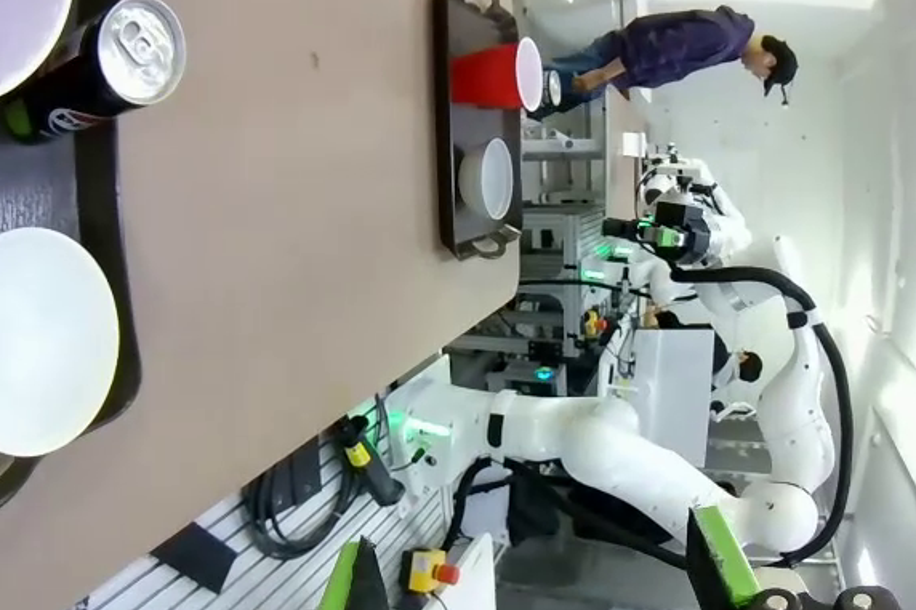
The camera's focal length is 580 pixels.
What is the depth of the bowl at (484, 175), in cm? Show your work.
Actual size: about 9.8 cm
Edge pixels: (486, 144), (486, 216)
Apparent size = 216 - 144 = 72 px
Depth = focal length * actual size / apparent size = 580 * 9.8 / 72 = 78.9 cm
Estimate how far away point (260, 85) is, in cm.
42.3
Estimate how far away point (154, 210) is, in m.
0.342
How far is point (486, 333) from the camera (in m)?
2.632
